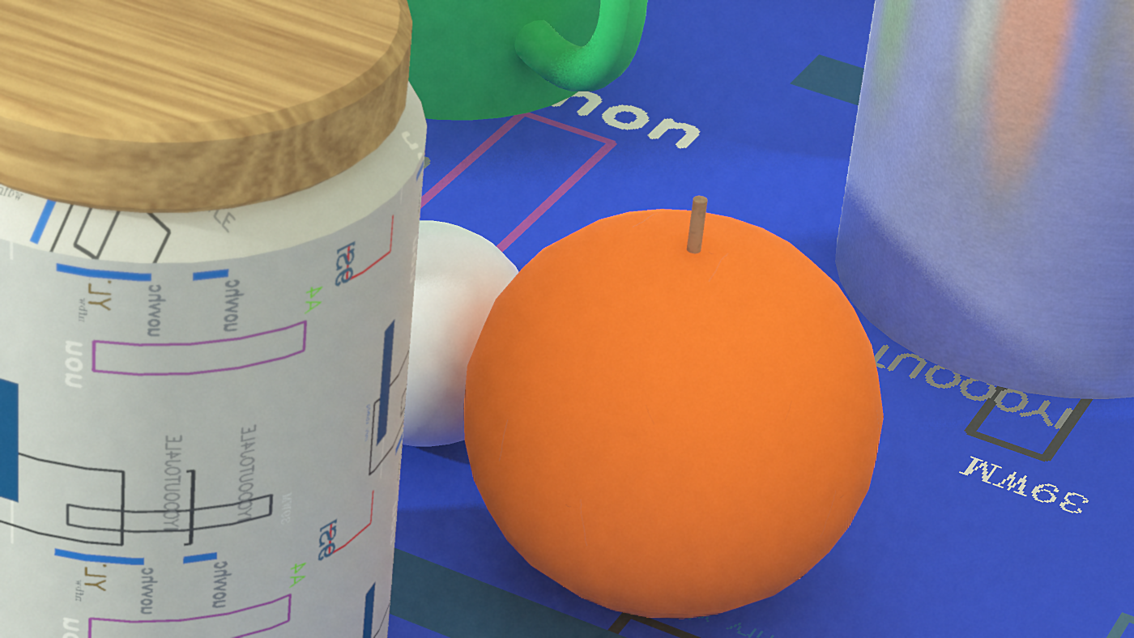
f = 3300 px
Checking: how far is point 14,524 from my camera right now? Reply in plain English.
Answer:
The distance between the lens and point 14,524 is 500 millimeters.
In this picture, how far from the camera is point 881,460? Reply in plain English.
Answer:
Point 881,460 is at a depth of 641 millimeters.
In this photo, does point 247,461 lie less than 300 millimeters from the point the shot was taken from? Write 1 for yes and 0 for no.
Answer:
0
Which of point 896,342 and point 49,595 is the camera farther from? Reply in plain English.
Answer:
Looking at point 896,342 and point 49,595, the one further back is point 896,342.
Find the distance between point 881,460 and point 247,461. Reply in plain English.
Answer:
Point 881,460 and point 247,461 are 182 millimeters apart.
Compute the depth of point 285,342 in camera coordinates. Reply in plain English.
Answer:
The camera sees point 285,342 at a depth of 487 millimeters.
